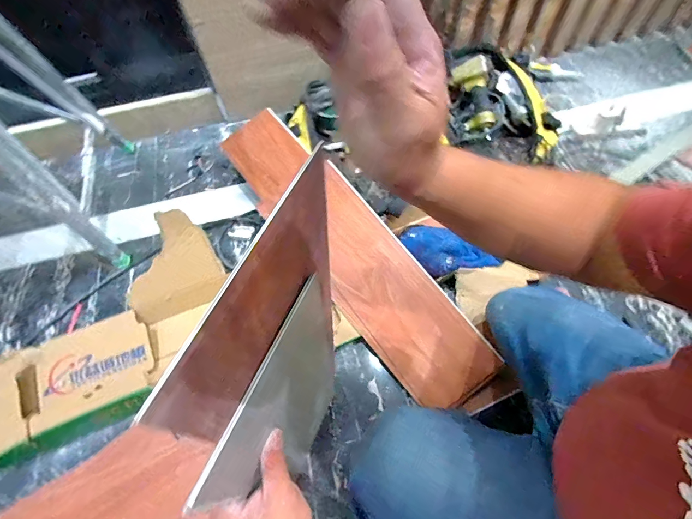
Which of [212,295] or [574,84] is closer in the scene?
[212,295]

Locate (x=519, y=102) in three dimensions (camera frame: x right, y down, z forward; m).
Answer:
(0.507, -0.460, 1.053)

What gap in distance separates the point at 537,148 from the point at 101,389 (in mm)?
1220

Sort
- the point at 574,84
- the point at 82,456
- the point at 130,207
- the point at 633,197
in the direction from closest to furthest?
the point at 633,197
the point at 82,456
the point at 130,207
the point at 574,84

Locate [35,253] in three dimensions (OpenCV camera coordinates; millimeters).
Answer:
(-898, -18, 1041)

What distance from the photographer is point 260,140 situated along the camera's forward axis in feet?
3.559

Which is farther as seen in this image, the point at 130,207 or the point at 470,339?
the point at 130,207

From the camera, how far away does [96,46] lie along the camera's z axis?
105.4 cm

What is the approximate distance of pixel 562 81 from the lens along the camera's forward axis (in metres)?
1.343

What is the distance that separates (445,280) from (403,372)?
0.247 m

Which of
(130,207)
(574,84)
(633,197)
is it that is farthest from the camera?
(574,84)

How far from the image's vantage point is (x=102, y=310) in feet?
3.089

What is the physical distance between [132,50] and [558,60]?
149.2 cm

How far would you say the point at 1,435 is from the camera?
0.748 m

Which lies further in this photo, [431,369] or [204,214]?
[204,214]

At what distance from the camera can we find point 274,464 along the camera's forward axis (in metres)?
0.349

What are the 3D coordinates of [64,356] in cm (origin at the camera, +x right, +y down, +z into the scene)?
(-65.9, 22.7, 84.2)

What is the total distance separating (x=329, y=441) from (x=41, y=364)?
687 millimetres

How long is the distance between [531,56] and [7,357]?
1.731 metres

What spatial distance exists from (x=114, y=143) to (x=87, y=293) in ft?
1.771

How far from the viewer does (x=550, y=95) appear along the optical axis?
126.0 centimetres

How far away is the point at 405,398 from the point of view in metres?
0.774

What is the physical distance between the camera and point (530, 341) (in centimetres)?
61.3
